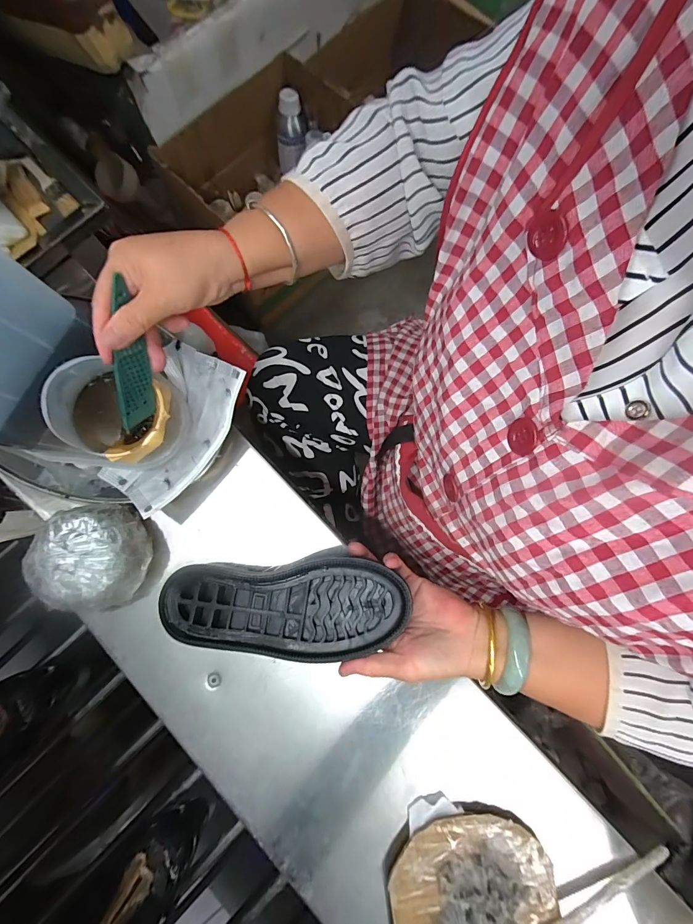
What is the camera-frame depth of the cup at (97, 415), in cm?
35.0
